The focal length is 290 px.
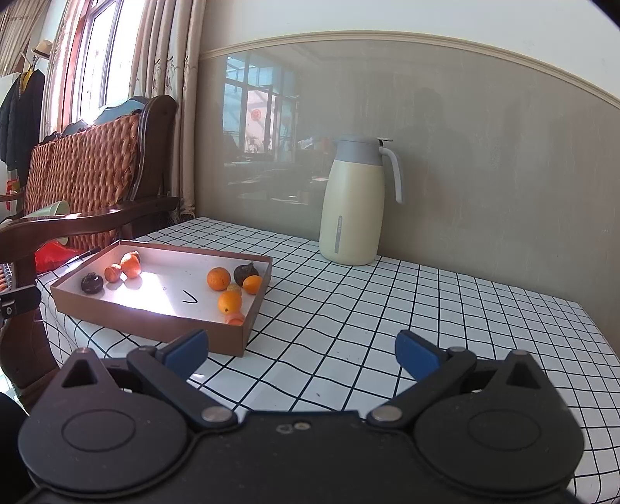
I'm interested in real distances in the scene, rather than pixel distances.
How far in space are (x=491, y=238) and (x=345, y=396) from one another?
532mm

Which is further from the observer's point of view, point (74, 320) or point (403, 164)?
point (403, 164)

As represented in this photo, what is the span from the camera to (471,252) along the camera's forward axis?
1.988ft

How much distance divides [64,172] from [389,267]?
1.39 metres

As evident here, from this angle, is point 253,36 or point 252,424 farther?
point 253,36

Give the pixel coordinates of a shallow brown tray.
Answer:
[233,347]

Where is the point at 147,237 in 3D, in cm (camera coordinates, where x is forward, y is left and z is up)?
(66.3, 39.5, 6.7)

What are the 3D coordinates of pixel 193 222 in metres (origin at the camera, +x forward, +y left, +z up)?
(0.812, 0.325, 0.121)

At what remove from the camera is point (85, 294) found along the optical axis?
0.39 m

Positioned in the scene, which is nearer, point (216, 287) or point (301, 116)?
point (216, 287)

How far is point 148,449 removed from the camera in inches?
1.61

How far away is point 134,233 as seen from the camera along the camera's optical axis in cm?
73.8

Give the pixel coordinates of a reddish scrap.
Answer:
(235, 319)

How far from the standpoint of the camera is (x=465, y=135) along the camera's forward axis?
1.746ft

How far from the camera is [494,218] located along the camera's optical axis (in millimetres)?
559

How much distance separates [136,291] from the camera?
1.394 ft

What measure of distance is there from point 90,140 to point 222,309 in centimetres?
101.7

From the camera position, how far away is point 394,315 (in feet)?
1.44

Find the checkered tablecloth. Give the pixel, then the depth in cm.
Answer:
(388, 330), 39.9 cm

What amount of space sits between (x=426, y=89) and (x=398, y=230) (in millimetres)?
350
